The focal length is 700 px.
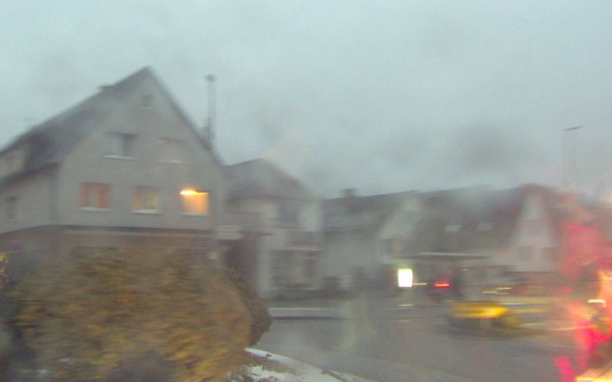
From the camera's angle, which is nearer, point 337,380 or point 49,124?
point 337,380

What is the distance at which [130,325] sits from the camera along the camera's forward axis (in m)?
5.45

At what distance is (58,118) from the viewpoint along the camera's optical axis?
41.0 metres

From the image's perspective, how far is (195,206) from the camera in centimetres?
4045

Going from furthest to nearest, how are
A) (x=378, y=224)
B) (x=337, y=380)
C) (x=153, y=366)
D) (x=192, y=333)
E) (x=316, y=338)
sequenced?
(x=378, y=224), (x=316, y=338), (x=337, y=380), (x=192, y=333), (x=153, y=366)

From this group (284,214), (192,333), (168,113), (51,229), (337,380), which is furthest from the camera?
(284,214)

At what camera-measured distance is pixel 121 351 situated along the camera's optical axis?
546 cm

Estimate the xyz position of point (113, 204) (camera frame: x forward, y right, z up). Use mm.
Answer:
(36640, -10338, -665)

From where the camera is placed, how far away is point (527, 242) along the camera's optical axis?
68808mm

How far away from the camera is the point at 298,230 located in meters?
46.2

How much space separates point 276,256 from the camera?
148 feet

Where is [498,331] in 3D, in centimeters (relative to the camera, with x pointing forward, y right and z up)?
(2010, 520, -377)

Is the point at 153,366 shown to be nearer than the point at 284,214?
Yes

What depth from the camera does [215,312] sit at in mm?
5921

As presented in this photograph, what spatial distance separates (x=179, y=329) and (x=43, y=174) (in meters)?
33.7

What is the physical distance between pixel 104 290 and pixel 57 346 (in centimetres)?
69

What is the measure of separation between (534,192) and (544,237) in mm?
4457

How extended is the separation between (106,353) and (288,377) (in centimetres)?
318

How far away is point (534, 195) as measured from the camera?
7041cm

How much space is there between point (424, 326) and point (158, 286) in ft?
50.1

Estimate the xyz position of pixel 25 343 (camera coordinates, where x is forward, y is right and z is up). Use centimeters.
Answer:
(569, -242, -125)

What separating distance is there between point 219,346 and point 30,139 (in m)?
37.3

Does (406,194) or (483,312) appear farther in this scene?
(406,194)
